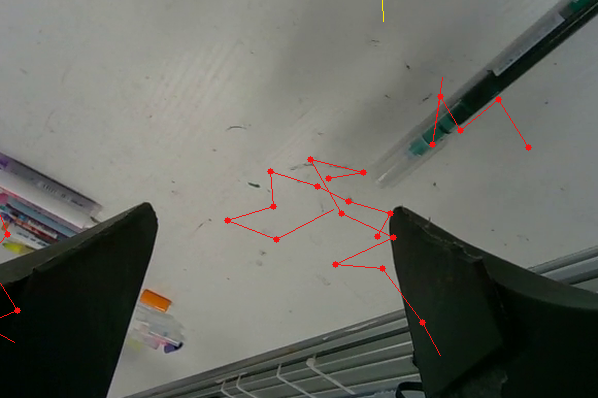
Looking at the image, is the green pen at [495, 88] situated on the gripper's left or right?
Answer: right
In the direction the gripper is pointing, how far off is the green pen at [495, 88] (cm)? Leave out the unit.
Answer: 5.5
